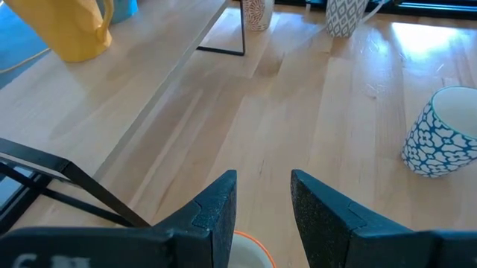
On the screen, to get to the handle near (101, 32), which vertical direction does the blue-patterned cream mug near (440, 149) need to take?
up
Where the blue-patterned cream mug near (440, 149) is the reference, is the yellow-patterned mug near (67, 21) right or left of it in the photo?
left
To land on the blue-patterned cream mug near (440, 149), should the yellow-patterned mug near (67, 21) move up or down on screen?
down
From the handle, is the gripper toward the left or right edge of the image?
right
